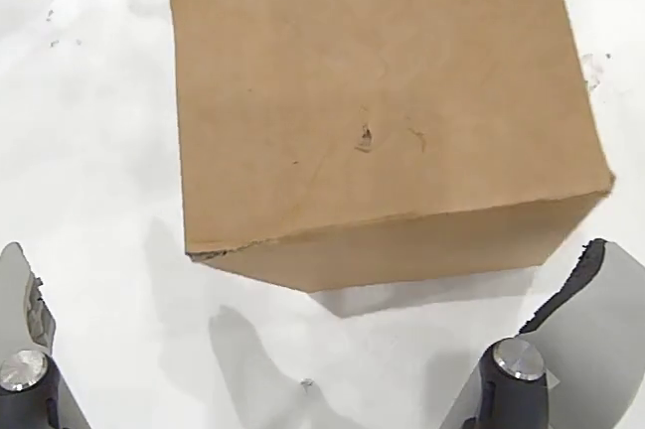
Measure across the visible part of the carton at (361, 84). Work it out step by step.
True size ≈ 7.8 cm
Edges: (179, 133), (571, 28)
Size in the image = √((571 − 179)² + (133 − 28)²) = 406 px
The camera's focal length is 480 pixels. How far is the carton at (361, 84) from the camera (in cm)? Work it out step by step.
Distance from the camera = focal length × true size ÷ size in the image = 480 × 7.8 ÷ 406 = 9.2 cm
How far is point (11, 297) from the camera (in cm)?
9.9
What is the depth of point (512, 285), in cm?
15.4
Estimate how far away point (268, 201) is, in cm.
9.3
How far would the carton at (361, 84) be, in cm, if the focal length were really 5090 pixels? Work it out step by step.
Distance from the camera = focal length × true size ÷ size in the image = 5090 × 7.8 ÷ 406 = 97.8 cm
